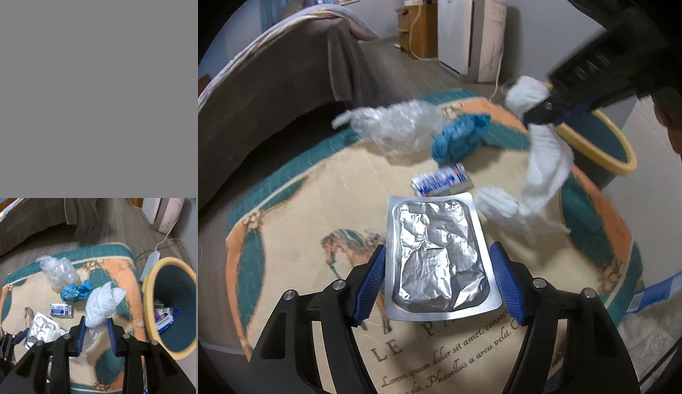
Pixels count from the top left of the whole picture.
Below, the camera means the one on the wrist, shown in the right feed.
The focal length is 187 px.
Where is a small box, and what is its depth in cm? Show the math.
Location: (441, 182)
Edge pixels: (412, 190), (468, 175)
Size in pixels = sqrt((468 - 412)^2 + (190 - 175)^2) = 58 px
True size: about 5.6 cm
Depth = focal length * true size / size in pixels = 187 * 5.6 / 58 = 18.1 cm
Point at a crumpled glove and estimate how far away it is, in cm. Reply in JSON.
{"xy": [460, 138], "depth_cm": 17.6}
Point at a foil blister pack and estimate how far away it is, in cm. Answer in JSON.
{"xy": [437, 254], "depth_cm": 11.1}
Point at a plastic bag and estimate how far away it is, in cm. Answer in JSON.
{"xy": [394, 130], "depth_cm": 19.1}
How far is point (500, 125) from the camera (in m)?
0.239
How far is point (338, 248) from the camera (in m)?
0.153
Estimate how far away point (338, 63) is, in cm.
38.1
